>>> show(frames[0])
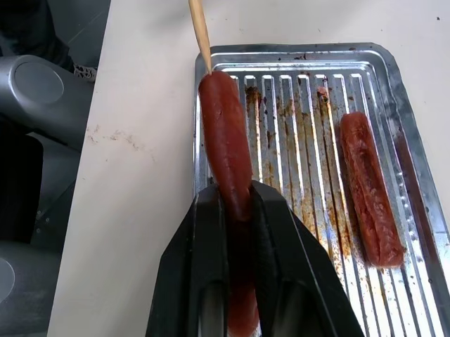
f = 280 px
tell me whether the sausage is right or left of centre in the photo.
Right
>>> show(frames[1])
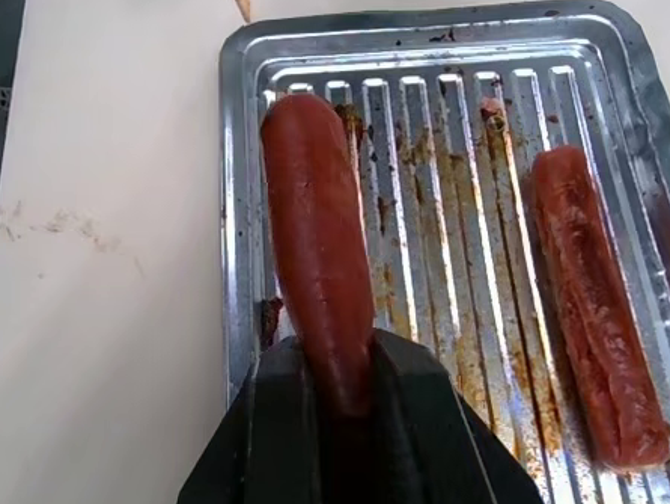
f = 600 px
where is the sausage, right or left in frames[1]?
Right
